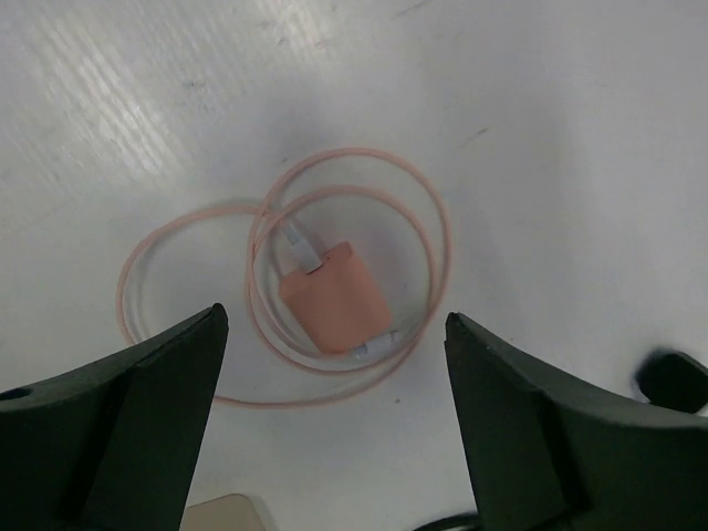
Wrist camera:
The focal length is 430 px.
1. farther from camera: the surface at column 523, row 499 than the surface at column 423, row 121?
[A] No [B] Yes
[A]
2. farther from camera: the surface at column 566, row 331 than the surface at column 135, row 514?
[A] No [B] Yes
[B]
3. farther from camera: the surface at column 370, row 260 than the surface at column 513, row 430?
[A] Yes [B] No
[A]
